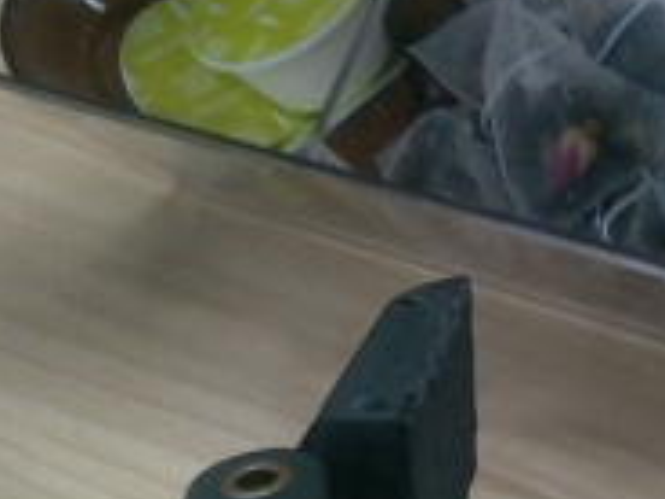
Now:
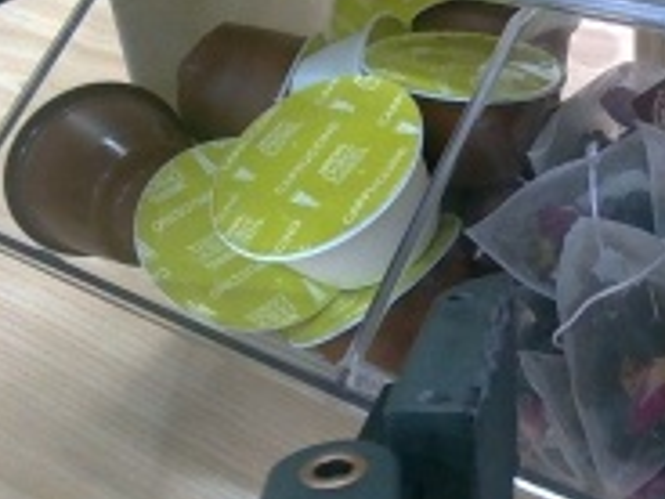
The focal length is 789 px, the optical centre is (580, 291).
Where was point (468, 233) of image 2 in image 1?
[409, 51]
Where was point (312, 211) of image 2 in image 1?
[276, 28]
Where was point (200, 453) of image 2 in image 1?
[185, 290]
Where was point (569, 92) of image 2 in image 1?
out of view
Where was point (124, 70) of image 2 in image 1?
out of view
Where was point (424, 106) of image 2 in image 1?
out of view
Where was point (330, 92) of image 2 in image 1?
out of view
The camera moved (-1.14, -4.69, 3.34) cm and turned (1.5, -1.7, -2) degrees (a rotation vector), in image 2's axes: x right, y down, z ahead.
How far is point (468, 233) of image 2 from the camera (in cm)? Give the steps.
Same point in image 1: (409, 51)
Lens distortion: small
With the camera's turn undone = (409, 51) rotated by (-1.5, 1.7, 2) degrees = (443, 69)
Parallax in y = 69 - 233 = -164 px
Pixels from centre = 69 - 291 = -222 px
Depth = (focal length · move down - pixels from centre · move ahead) / parallax = (789 · (-4.69) - (-222) · 3.34) / (-164) = (-3700.41 - (-741.48)) / (-164) = -2958.93 / (-164) = 18.0 cm
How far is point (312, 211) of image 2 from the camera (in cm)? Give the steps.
Same point in image 1: (276, 28)
Lens distortion: small
With the camera's turn undone = (276, 28) rotated by (-1.5, 1.7, 2) degrees = (314, 44)
Parallax in y = 44 - 211 = -167 px
Pixels from centre = 44 - 291 = -247 px
Depth = (focal length · move down - pixels from centre · move ahead) / parallax = (789 · (-4.69) - (-247) · 3.34) / (-167) = (-3700.41 - (-824.98)) / (-167) = -2875.43 / (-167) = 17.2 cm
